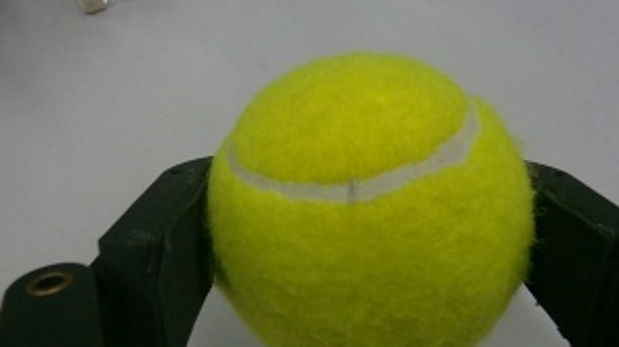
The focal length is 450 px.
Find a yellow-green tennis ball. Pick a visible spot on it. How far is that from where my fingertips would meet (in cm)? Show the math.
Where the fingertips would meet: pixel (359, 187), depth ≈ 11.2 cm
Yellow-green tennis ball: pixel (371, 196), depth ≈ 6.7 cm
Forward = object depth - fingertip depth = 6.7 - 11.2 = -4.5 cm
Right of the fingertips ≈ -0.2 cm
Down from the fingertips ≈ -0.1 cm
Distance = sqrt(forward^2 + right^2 + down^2) = sqrt((-4.5)^2 + (-0.2)^2 + (-0.1)^2) = 4.5 cm
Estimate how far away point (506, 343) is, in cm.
16.1
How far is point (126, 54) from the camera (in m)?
0.214
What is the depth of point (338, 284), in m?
0.067
